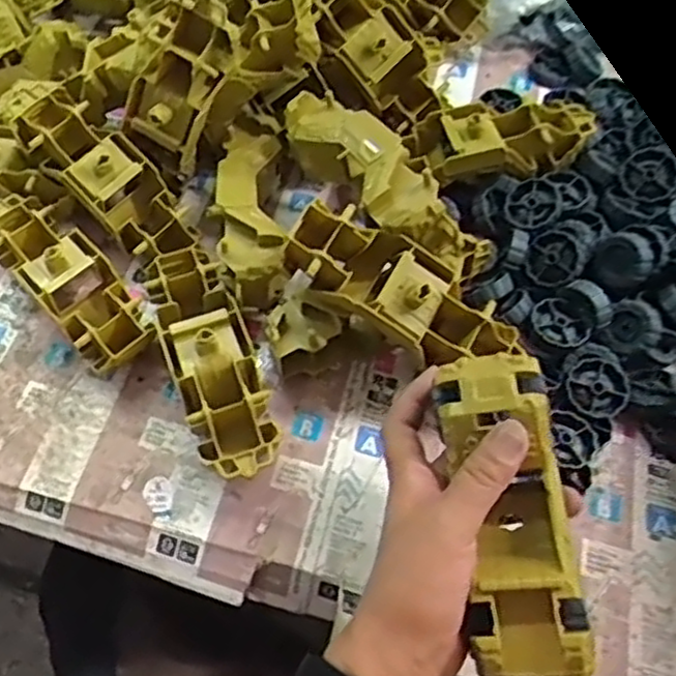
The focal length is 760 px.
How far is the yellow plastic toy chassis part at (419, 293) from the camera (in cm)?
49.2
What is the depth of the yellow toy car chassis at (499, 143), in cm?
57.3
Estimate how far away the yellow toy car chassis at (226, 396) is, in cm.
51.0
